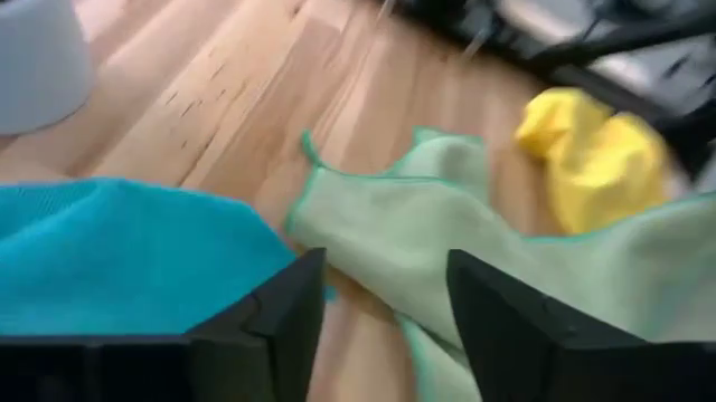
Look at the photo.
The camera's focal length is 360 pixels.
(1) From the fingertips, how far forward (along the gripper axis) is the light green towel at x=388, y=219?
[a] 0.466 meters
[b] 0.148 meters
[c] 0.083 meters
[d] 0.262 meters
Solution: b
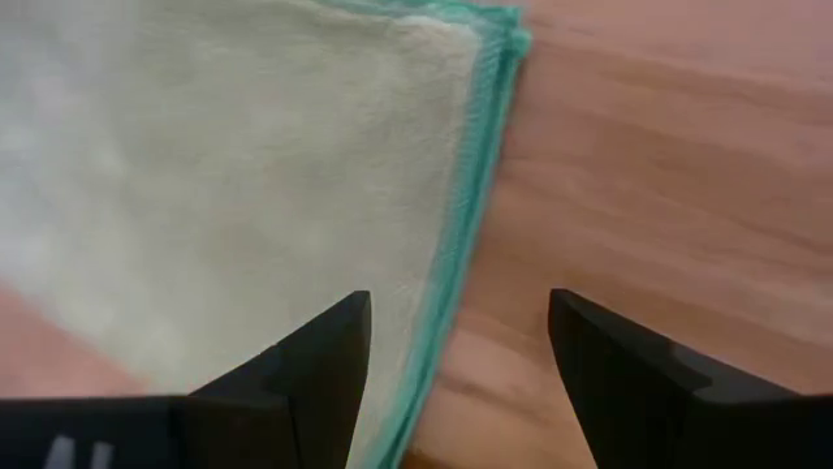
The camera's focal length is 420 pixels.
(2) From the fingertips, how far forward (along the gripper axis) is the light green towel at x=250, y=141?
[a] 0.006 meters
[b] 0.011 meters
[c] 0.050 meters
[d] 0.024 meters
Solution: c
